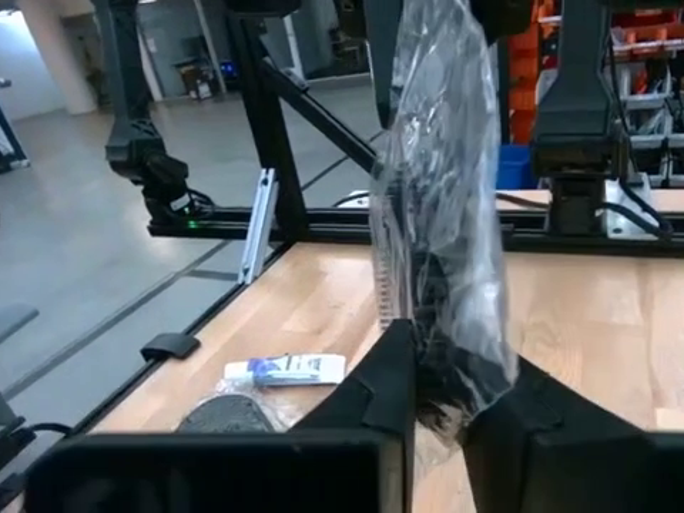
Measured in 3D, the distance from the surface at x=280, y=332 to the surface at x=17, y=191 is 522 centimeters.
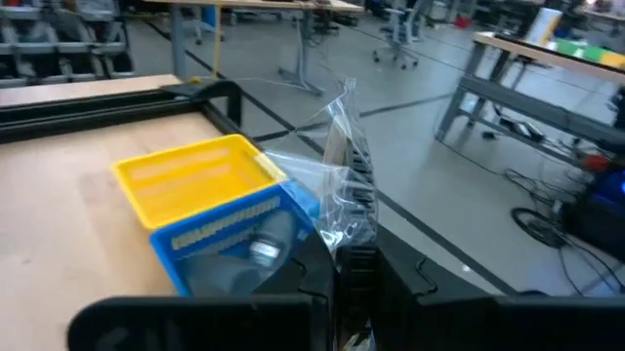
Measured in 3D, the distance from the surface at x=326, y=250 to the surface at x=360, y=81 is 363 centimeters.
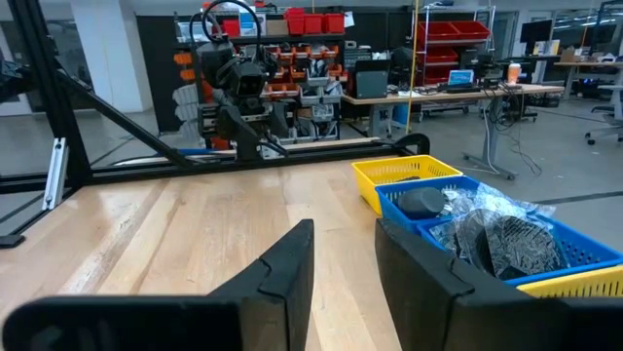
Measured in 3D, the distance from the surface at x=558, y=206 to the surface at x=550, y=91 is 99 centimeters.
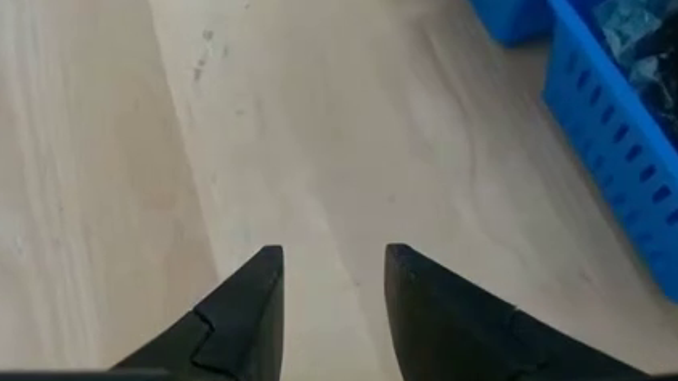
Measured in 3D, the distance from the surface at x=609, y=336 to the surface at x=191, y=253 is 15 centimeters.
